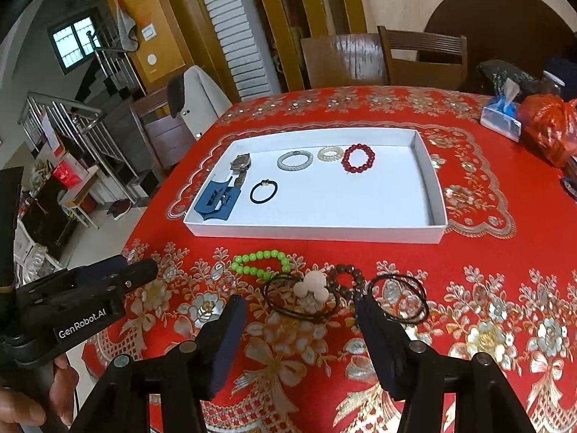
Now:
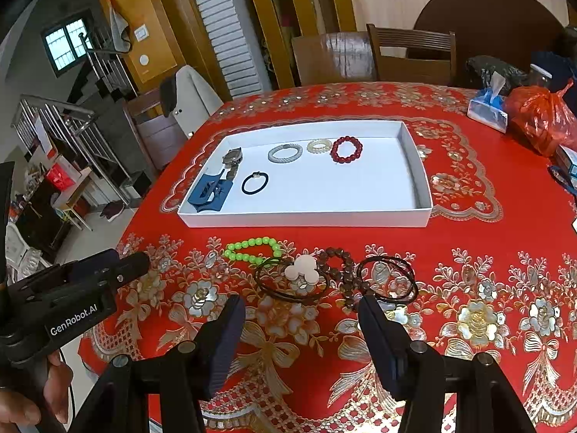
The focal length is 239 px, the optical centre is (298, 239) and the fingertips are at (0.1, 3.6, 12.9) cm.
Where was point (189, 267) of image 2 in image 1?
[195, 278]
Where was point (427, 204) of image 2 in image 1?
[441, 220]
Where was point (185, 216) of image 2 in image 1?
[191, 225]
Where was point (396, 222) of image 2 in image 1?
[408, 238]
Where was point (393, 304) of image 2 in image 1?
[403, 324]
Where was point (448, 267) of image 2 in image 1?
[459, 286]
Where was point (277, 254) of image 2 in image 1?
[286, 268]
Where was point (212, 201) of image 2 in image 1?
[220, 209]
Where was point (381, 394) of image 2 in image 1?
[387, 414]
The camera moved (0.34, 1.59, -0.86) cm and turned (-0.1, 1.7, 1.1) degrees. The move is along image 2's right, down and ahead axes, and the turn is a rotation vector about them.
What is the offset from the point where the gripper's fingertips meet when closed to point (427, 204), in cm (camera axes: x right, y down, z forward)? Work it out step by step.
In image 1: (441, 220)
Lens distortion: too large to triangulate
Depth ≈ 24.9 cm
Right of the camera ≈ 15.1 cm
Down from the camera ≈ -4.1 cm
From the fingertips = (right, down, depth) − fingertips = (15.1, -4.1, 24.9) − (0.1, 3.6, 12.9) = (15.0, -7.7, 12.0) cm
Between the fingers? no
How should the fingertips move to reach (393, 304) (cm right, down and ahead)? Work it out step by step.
In image 1: (403, 324)
Lens distortion: too large to triangulate
Depth ≈ 21.6 cm
Right of the camera ≈ 9.3 cm
Down from the camera ≈ 6.4 cm
From the fingertips = (right, down, depth) − fingertips = (9.3, 6.4, 21.6) − (0.1, 3.6, 12.9) = (9.2, 2.8, 8.7) cm
Between the fingers? no
